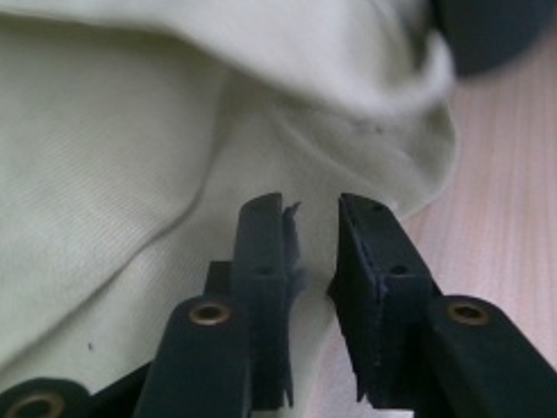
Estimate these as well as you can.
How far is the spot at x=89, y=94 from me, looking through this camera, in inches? Roughly 3.9 inches
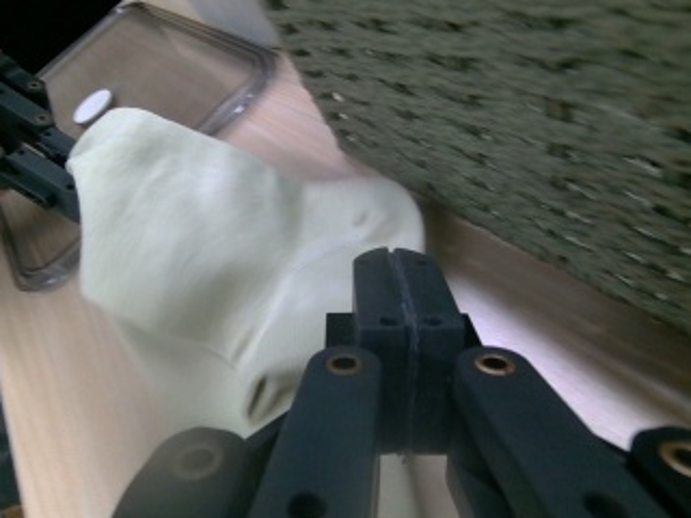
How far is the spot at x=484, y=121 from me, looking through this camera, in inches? Roughly 4.8 inches
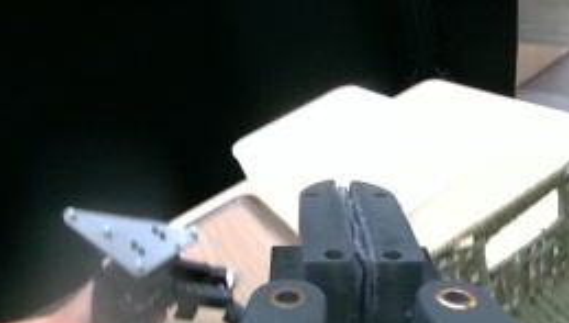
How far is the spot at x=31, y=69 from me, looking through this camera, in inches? Roughly 48.0 inches
